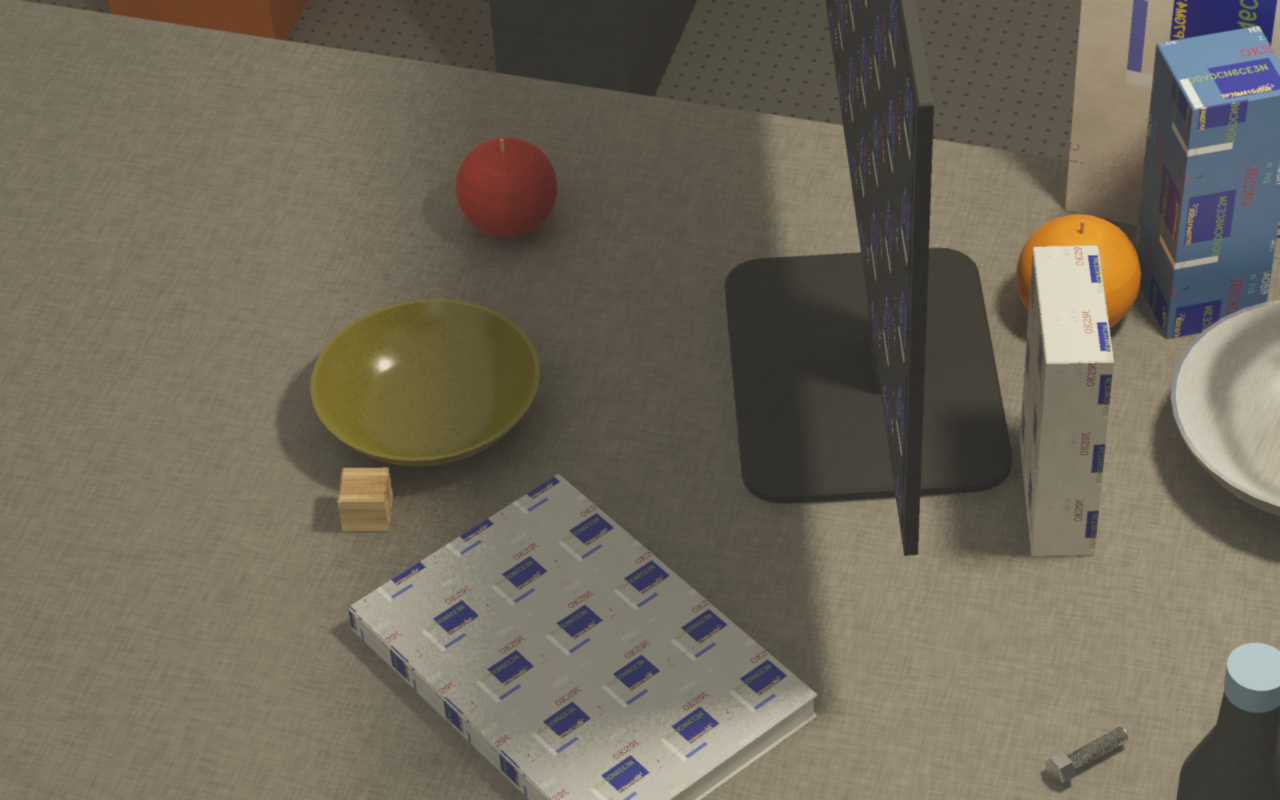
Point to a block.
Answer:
(365, 499)

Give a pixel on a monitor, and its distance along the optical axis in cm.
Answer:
(825, 321), 193.5 cm

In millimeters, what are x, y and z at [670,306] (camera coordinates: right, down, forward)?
(20, -62, 1966)

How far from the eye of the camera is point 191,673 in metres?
1.760

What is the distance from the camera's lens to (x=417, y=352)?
6.333 feet

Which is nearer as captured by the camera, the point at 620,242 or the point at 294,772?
the point at 294,772

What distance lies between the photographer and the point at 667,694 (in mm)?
1706

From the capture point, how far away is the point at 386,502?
1823 mm

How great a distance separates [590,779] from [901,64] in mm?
456

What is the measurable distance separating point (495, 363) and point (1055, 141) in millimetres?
1362

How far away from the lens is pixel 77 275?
6.606 feet

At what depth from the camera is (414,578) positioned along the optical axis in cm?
177.8

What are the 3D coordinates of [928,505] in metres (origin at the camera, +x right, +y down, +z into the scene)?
(0.179, 0.066, 1.829)

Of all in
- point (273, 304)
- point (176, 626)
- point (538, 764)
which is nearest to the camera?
point (538, 764)

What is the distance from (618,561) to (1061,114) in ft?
4.995

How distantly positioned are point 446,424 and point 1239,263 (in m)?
0.519

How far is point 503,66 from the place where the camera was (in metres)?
3.122

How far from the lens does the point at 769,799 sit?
1.675 meters

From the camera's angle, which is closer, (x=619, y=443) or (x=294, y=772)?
(x=294, y=772)
